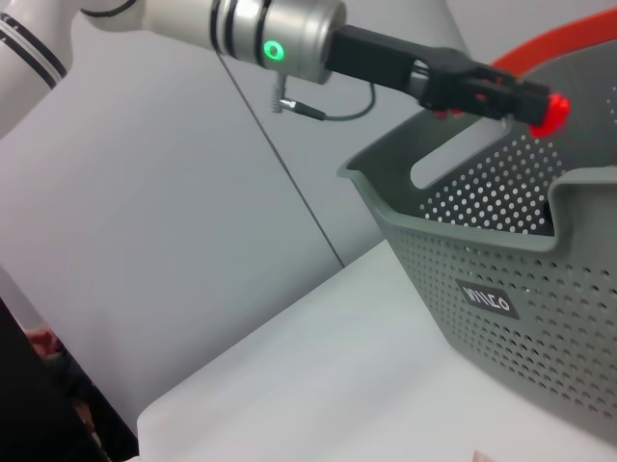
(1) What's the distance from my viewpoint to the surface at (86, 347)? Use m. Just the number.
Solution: 0.831
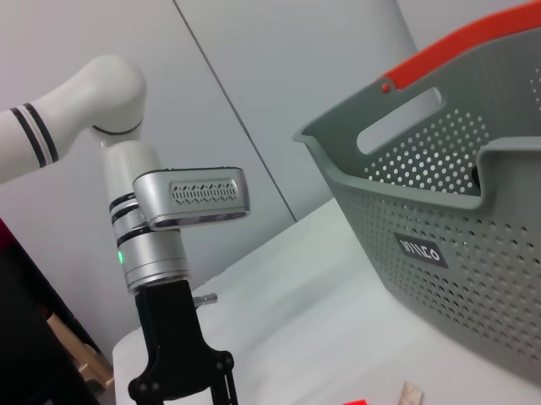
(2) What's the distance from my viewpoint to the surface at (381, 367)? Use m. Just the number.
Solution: 0.441
